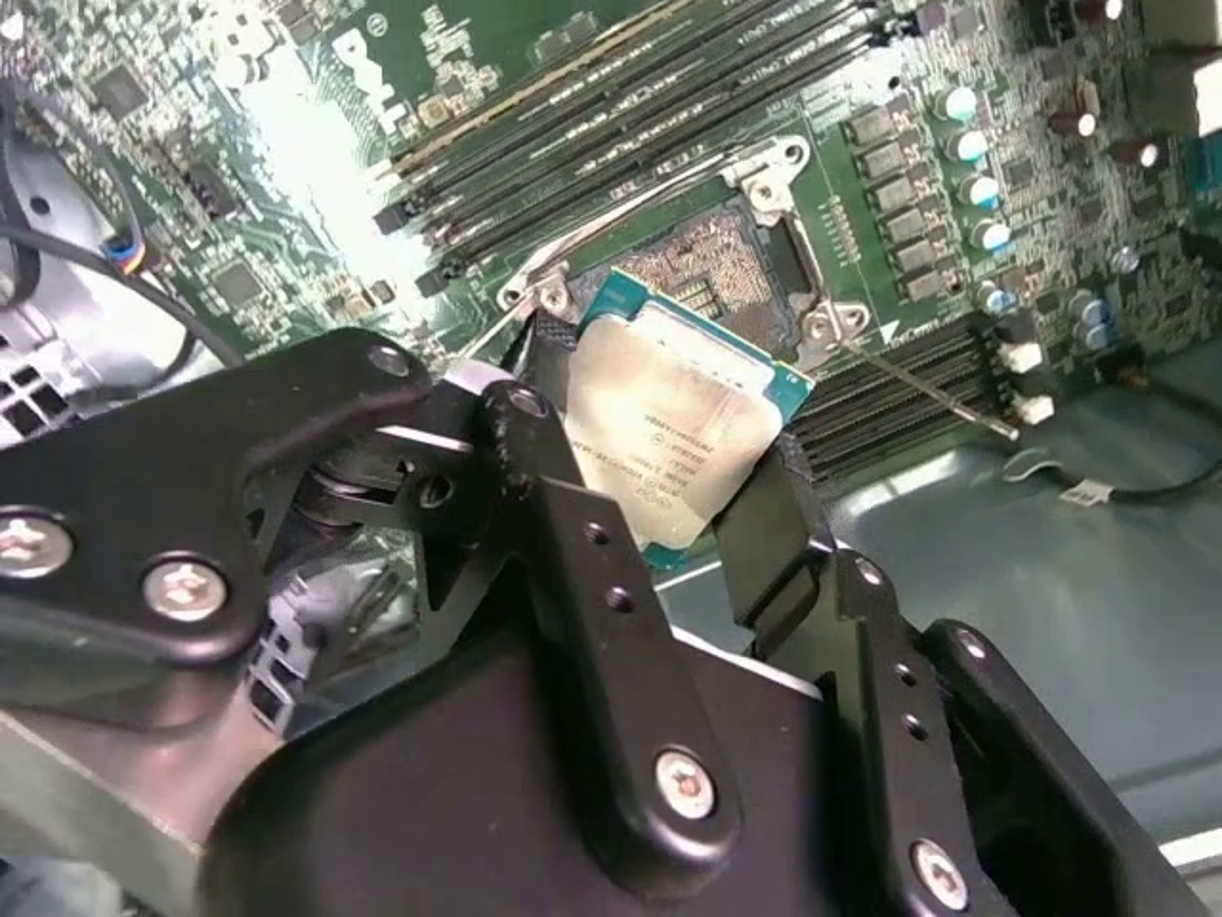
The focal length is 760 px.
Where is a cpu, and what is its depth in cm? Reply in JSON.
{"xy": [680, 432], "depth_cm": 14.2}
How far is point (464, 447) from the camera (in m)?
0.11
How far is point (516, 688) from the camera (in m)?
0.07
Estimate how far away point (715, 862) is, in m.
0.06
